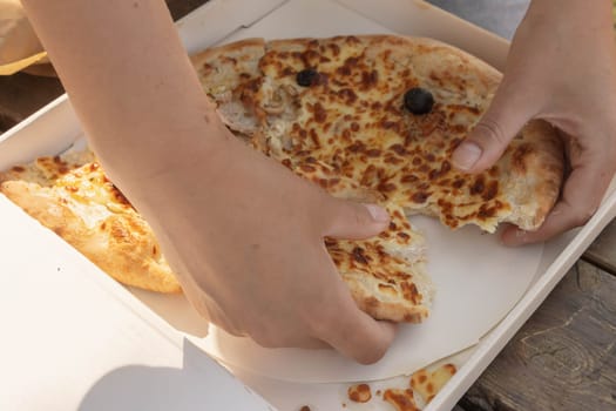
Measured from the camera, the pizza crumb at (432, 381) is 25.6 inches away.
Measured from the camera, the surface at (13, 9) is 34.1 inches away.
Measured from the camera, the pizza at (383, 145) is 30.4 inches away.
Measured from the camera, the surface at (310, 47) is 32.7 inches away.
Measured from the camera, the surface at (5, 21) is 33.9 inches away.
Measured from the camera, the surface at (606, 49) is 28.0 inches away.
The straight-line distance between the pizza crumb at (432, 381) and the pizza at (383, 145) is 7.3 inches.
